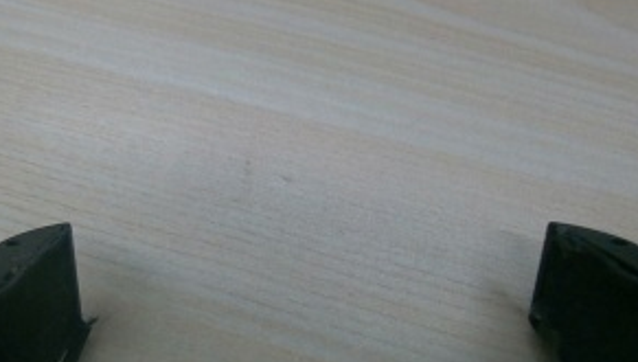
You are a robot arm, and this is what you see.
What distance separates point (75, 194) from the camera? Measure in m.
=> 0.108 m
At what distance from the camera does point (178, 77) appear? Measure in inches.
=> 5.0 in
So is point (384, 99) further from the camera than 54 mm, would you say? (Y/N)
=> Y
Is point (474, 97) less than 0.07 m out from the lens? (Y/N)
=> N
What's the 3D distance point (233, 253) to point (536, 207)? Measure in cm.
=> 7.1 cm
